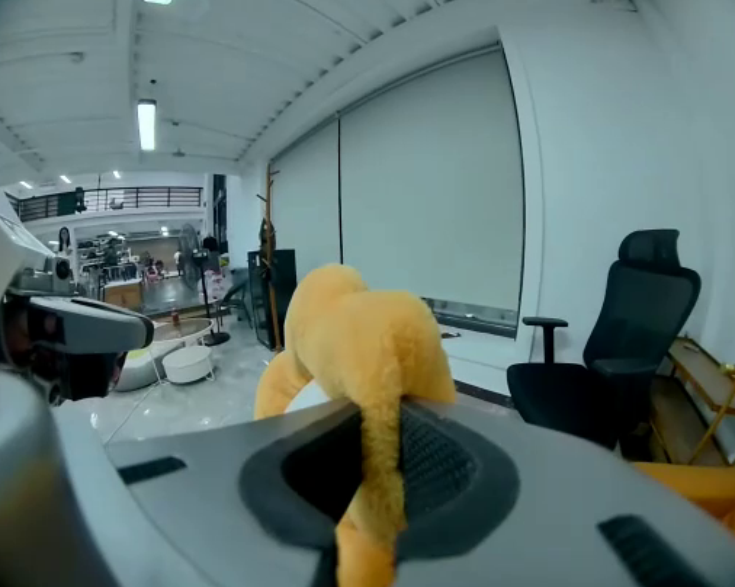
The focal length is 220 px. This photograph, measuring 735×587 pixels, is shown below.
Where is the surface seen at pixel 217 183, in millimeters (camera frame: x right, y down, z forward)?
(-4310, -3083, 5253)

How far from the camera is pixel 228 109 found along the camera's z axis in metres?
2.012

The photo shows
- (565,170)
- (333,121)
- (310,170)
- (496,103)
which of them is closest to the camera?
(565,170)

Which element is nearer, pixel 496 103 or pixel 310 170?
pixel 496 103

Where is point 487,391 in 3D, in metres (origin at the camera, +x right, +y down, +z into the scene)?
(0.777, 0.649, 1.252)

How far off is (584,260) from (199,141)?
182.10 inches

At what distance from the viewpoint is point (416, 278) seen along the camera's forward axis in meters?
1.723

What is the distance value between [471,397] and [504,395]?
0.757 feet

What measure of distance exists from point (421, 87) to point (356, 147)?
0.823 meters

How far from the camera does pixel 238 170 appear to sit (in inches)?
143.72

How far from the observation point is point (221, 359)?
193.9 cm

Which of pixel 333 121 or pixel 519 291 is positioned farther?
pixel 333 121

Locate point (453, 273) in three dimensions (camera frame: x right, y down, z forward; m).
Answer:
(0.618, -0.141, 1.498)

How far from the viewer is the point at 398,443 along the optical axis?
0.307ft

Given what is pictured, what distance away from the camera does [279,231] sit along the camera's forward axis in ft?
10.601

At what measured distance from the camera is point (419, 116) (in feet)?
4.726

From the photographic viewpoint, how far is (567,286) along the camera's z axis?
2.890 ft

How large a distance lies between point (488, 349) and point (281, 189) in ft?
11.076

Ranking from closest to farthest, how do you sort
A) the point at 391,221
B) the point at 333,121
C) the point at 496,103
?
the point at 496,103 → the point at 391,221 → the point at 333,121

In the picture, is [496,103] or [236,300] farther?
[236,300]

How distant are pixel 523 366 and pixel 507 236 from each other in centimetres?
79.5

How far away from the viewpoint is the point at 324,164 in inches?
90.65

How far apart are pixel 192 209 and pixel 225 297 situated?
5.044 m
